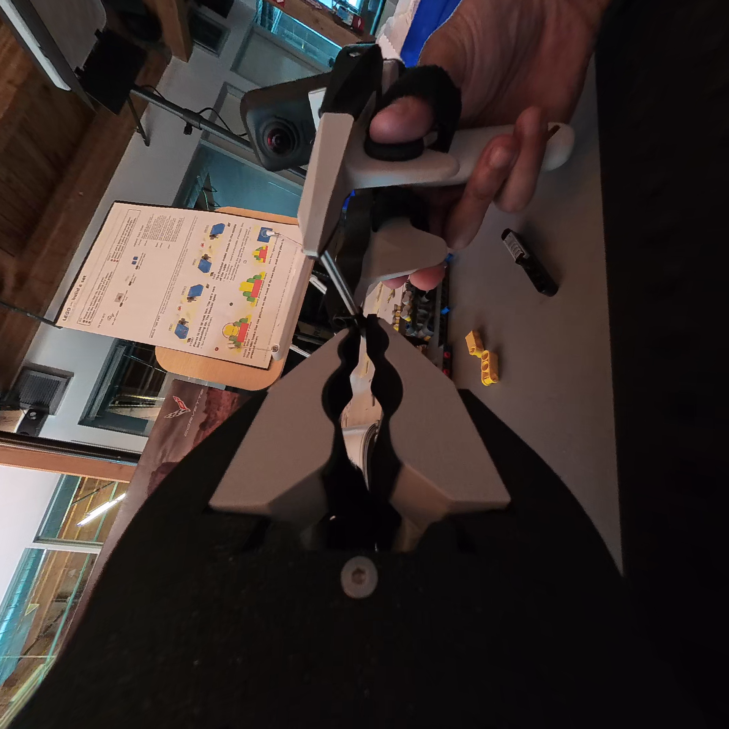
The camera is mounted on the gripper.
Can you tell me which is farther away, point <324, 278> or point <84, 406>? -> point <84, 406>
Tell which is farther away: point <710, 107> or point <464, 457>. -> point <710, 107>
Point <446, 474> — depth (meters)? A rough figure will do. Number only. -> 0.07
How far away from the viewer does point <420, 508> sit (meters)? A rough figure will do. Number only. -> 0.07
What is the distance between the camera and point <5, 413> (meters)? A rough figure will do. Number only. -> 2.90
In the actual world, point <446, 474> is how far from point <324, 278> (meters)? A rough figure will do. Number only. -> 0.71
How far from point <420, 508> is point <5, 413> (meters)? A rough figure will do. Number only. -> 4.45
